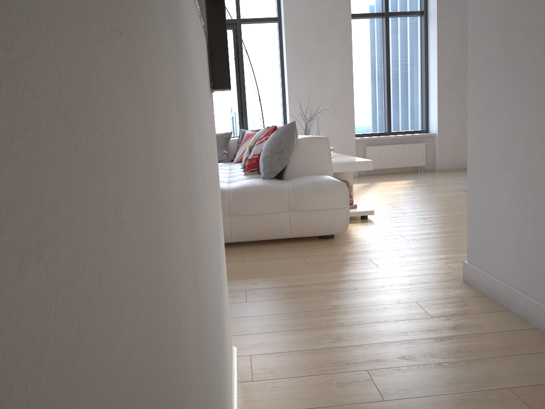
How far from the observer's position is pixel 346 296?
2216 millimetres

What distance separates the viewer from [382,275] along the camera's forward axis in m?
2.51

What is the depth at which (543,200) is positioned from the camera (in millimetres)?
1709

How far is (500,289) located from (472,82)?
932 millimetres

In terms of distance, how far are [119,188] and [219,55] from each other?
1162 mm

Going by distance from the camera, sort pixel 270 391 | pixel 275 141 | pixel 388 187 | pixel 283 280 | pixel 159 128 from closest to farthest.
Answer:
pixel 159 128, pixel 270 391, pixel 283 280, pixel 275 141, pixel 388 187

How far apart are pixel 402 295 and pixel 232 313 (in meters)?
0.79

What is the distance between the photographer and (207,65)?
119 centimetres

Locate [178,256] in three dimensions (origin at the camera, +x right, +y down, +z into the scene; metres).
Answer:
(-0.08, 0.04, 0.40)

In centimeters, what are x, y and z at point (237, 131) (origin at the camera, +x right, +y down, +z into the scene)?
(-56, -117, 753)

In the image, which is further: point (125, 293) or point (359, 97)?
point (359, 97)

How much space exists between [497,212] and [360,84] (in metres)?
5.91

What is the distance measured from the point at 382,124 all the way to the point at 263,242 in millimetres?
4929

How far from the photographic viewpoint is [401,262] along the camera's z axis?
8.87 feet

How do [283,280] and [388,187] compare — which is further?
[388,187]

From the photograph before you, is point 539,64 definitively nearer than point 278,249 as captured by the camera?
Yes

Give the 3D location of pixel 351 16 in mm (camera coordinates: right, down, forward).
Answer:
(1230, -2920, 7346)

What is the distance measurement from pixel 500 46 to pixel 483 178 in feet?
1.85

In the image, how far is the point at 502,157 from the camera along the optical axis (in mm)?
1956

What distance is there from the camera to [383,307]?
2.07 meters

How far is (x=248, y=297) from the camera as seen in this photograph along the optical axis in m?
2.28

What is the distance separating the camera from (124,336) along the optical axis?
0.21 metres

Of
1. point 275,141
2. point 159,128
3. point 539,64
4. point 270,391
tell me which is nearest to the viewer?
point 159,128
